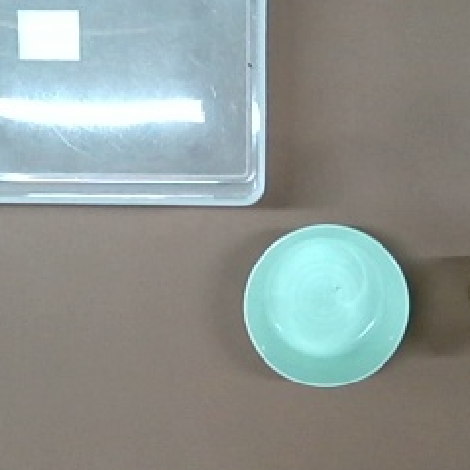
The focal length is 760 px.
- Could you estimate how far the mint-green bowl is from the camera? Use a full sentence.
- Seen from the camera, the mint-green bowl lies at a depth of 0.590 meters.
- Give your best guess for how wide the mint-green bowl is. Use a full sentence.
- Side to side, the width of the mint-green bowl is about 0.120 meters.
